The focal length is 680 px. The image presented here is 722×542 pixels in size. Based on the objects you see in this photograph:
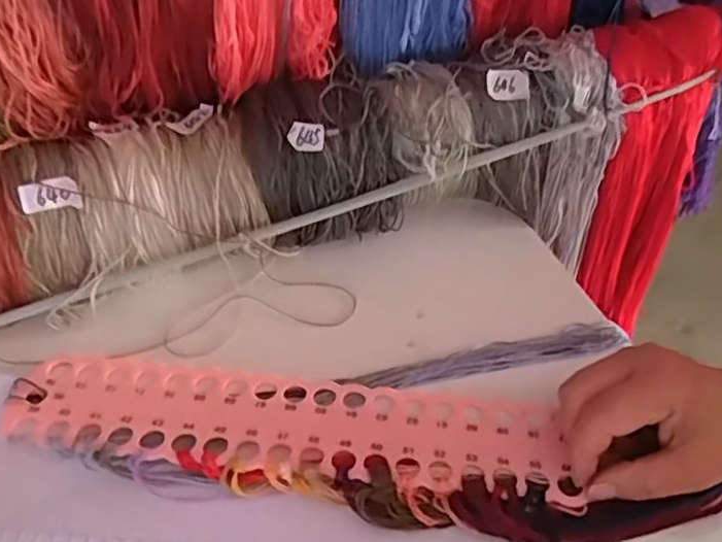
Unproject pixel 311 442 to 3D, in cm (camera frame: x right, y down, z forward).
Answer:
(-2.4, 8.5, 33.9)

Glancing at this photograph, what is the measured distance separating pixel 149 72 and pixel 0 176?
9.3cm

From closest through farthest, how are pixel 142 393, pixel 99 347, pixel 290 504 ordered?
pixel 290 504
pixel 142 393
pixel 99 347

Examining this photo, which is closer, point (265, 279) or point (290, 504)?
point (290, 504)

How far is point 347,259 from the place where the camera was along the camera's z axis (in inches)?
16.90

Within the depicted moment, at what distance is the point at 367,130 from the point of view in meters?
0.383

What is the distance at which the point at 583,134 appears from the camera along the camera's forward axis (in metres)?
0.407

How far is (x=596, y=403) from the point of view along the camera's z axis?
31.2 centimetres

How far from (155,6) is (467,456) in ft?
0.885

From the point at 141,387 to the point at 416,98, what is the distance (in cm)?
22.1

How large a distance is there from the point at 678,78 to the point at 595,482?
0.257m

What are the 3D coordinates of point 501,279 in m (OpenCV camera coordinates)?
(0.089, 0.006, 0.424)

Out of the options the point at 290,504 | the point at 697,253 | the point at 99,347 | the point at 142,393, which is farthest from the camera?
the point at 697,253

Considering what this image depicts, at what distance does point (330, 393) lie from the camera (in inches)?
14.28

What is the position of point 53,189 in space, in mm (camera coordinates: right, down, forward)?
(-158, -42, 359)

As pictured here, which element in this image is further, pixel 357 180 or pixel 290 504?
pixel 357 180

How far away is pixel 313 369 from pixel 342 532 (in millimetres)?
92

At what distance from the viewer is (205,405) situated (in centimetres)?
35.5

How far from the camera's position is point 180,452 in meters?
0.333

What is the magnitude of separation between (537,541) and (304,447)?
119mm

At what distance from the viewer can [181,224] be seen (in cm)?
37.7

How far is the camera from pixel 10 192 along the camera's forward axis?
35.8cm

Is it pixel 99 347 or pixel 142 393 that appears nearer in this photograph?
pixel 142 393
